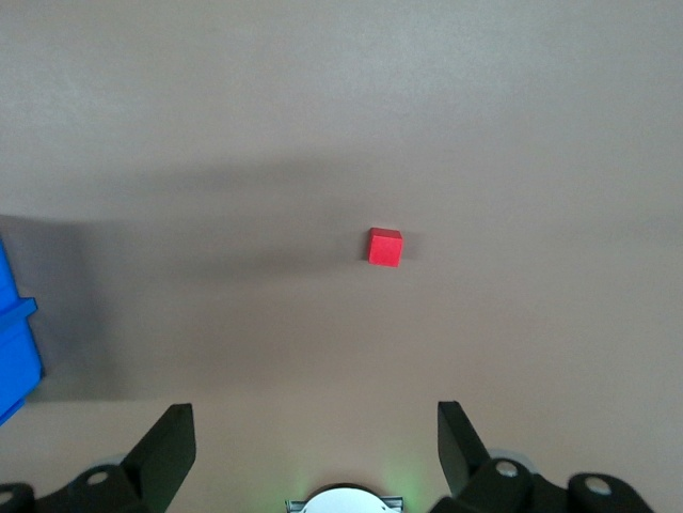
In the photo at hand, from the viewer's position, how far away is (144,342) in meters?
0.562

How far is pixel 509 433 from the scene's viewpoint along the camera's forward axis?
613mm

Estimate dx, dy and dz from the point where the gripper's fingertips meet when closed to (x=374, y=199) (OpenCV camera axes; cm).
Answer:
(4.7, -13.0, 32.9)

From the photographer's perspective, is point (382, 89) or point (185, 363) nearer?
point (382, 89)

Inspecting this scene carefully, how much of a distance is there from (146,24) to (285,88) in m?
0.156

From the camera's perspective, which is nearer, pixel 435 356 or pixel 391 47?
pixel 391 47

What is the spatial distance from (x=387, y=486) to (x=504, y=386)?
24.9cm

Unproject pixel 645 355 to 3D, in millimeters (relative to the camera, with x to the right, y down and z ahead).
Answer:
(416, 134, 564)

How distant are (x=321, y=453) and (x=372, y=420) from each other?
100 millimetres

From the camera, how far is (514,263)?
519mm

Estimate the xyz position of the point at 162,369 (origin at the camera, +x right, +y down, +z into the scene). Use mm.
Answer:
(-254, 156, 576)

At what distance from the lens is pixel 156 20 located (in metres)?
0.428

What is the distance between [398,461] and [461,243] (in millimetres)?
357

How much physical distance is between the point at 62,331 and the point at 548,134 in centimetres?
66.7

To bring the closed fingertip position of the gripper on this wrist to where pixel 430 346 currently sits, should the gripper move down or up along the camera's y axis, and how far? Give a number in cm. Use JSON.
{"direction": "down", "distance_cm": 6.0}

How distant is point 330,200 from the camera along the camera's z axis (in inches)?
19.44

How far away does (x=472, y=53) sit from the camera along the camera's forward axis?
17.19 inches

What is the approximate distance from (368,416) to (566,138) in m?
0.447

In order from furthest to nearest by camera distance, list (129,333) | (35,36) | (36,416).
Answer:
(36,416), (129,333), (35,36)

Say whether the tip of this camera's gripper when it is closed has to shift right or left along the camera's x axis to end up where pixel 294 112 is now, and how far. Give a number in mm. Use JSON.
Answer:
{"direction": "left", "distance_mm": 45}

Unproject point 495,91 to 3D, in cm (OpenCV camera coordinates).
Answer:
(16.6, -18.2, 44.9)

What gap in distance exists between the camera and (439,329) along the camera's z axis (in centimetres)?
55.2

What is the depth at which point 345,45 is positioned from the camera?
435mm

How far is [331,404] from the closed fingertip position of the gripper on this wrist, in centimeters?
45.8

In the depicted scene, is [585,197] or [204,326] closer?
[585,197]

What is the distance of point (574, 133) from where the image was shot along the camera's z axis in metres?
0.463

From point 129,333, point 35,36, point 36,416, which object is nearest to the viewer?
point 35,36
